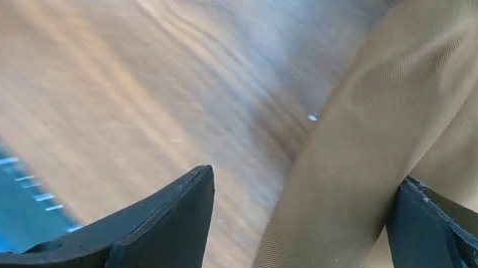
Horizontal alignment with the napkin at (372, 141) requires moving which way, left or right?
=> Right, no doubt.
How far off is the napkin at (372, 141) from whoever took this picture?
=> That's 0.130 m.
